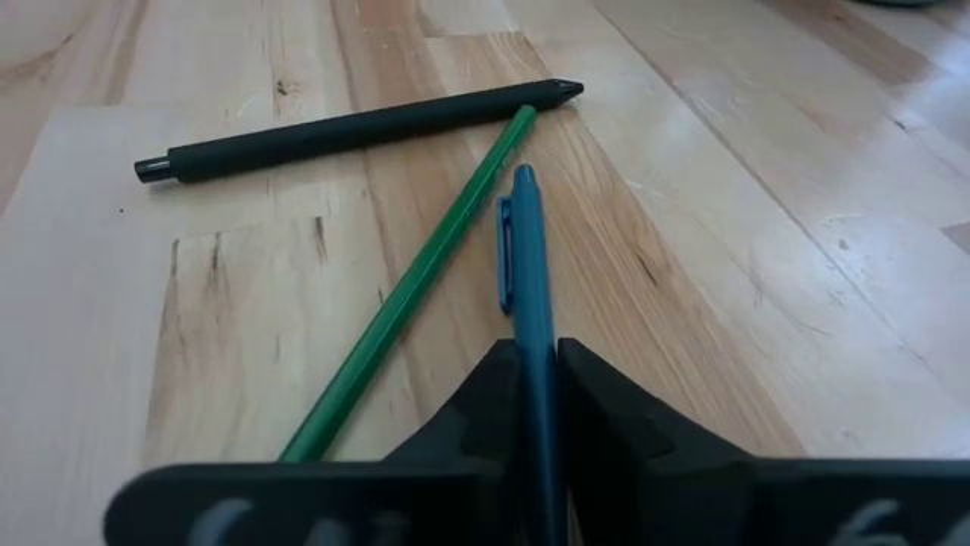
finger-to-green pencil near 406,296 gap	3.2 centimetres
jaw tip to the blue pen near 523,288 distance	1.7 centimetres
